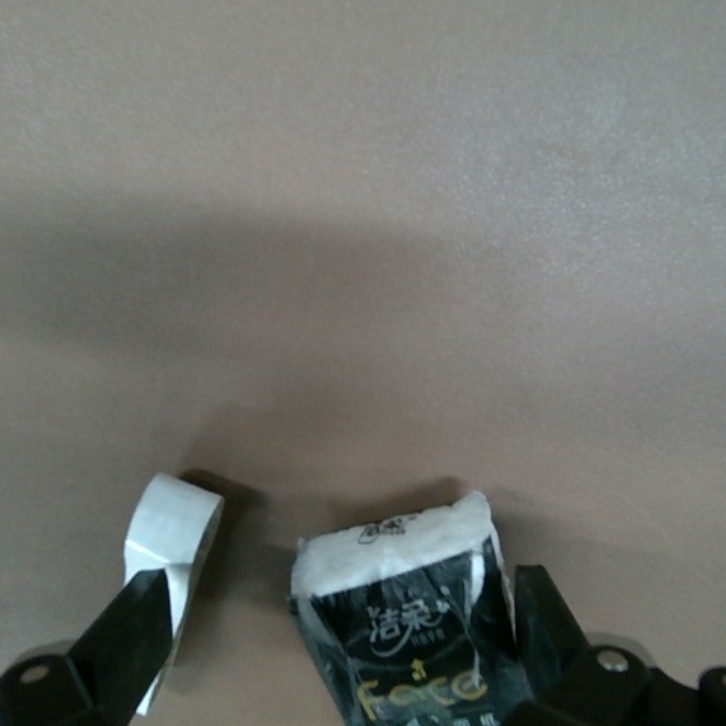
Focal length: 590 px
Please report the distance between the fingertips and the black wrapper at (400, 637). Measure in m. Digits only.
0.032
